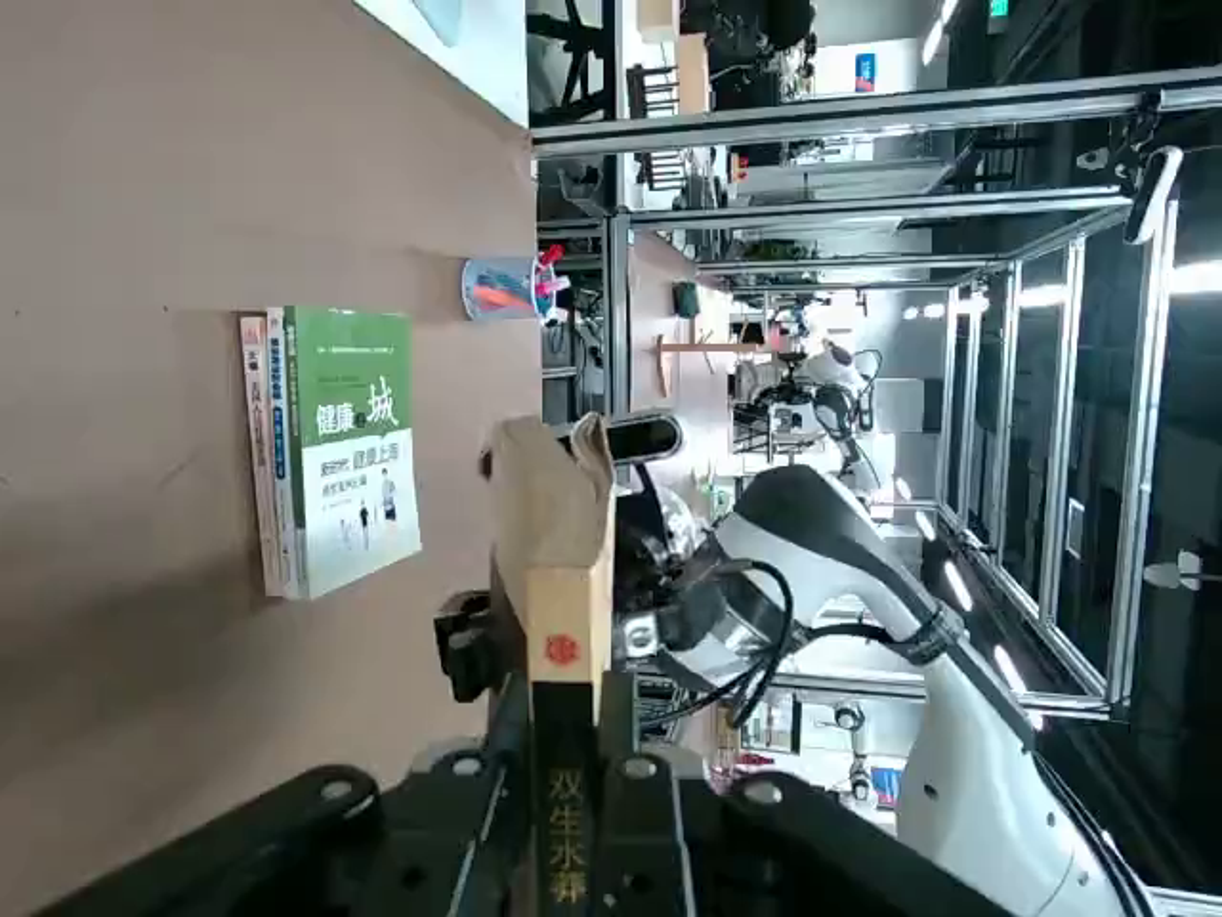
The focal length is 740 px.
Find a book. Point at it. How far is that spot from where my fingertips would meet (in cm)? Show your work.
Where the fingertips would meet: at (575, 709), depth: about 15.6 cm
Book: at (354, 511), depth: about 66.3 cm
Forward = object depth - fingertip depth = 66.3 - 15.6 = 50.7 cm
Right of the fingertips: about -22.5 cm
Down from the fingertips: about -1.3 cm
Total distance = sqrt(forward^2 + right^2 + down^2) = sqrt(50.7^2 + (-22.5)^2 + (-1.3)^2) = 55.5 cm
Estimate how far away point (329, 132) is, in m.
0.683
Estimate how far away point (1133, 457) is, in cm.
163.7
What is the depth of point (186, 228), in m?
0.527
